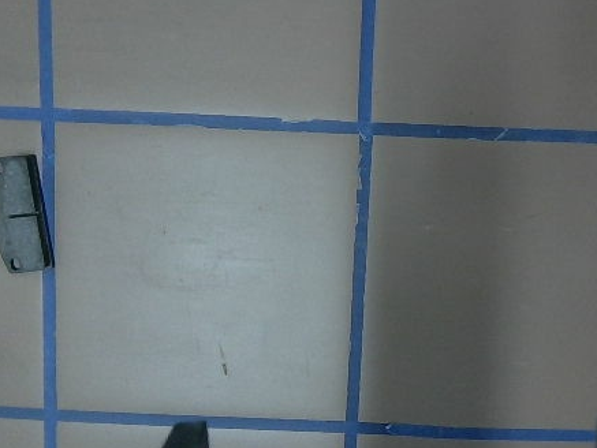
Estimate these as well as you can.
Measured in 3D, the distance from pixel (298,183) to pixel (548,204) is 193 mm.
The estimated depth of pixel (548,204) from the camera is 472 mm.
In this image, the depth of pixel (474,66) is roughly 460 mm.
